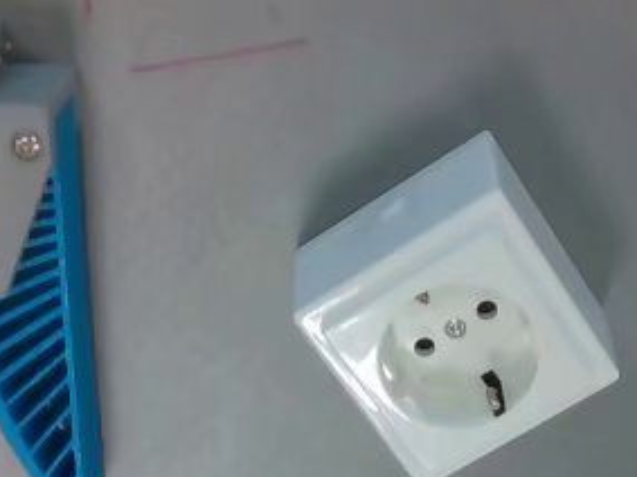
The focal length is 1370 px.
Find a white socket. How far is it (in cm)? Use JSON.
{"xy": [446, 304], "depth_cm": 34.8}
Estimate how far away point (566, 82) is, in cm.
35.5
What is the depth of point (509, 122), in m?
0.359
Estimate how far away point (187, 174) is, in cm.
36.4
